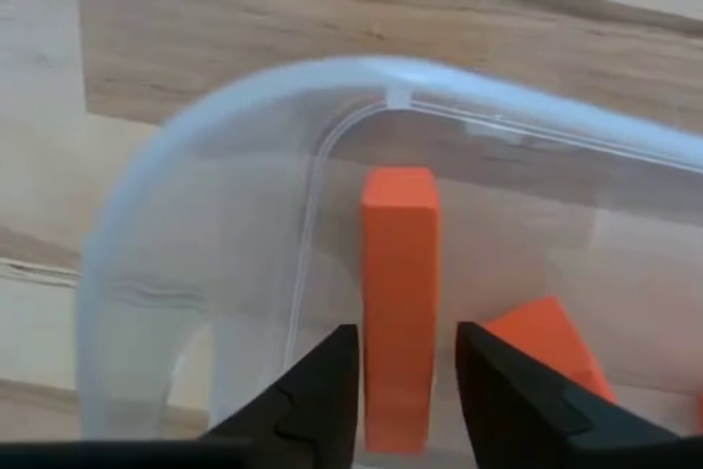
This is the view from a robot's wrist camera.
Operator: width of the orange bar at (398,197)?
Robot: 1.4 centimetres.
Operator: How long is the orange bar at (398,197)?
Robot: 6.5 centimetres.
